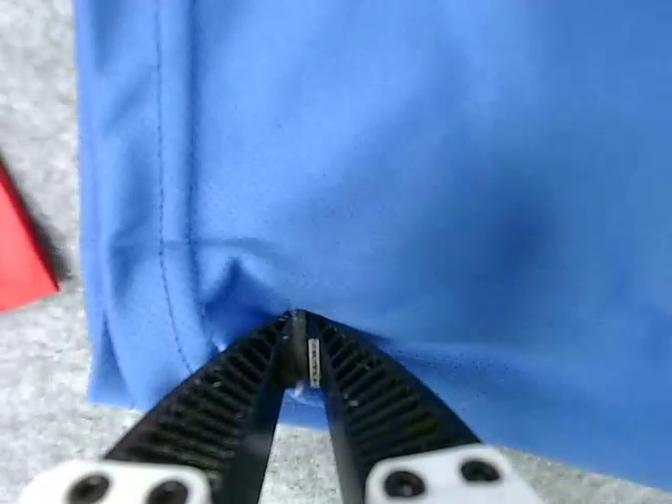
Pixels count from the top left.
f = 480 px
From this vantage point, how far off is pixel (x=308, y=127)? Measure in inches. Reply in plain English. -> Roughly 4.2 inches from the viewpoint.
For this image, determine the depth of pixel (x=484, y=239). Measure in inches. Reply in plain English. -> Maybe 4.6 inches.
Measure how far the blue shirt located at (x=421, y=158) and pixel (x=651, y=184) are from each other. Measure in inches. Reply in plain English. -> They're about 2.1 inches apart.
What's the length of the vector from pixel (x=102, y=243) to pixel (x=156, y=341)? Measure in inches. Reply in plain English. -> Estimated: 1.1 inches.
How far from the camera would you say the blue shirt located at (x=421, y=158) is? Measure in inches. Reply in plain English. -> It's roughly 4.3 inches from the lens.
